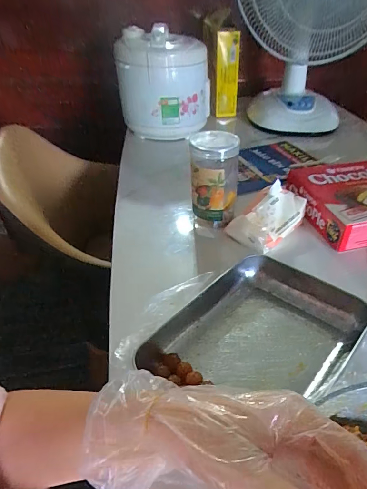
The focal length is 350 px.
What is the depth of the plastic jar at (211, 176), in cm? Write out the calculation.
Edge pixels: (210, 130), (210, 234)
Real size ≈ 19.0 cm
Apparent size = 234 - 130 = 104 px
Distance = focal length * real size / apparent size = 350 * 19.0 / 104 = 63.9 cm
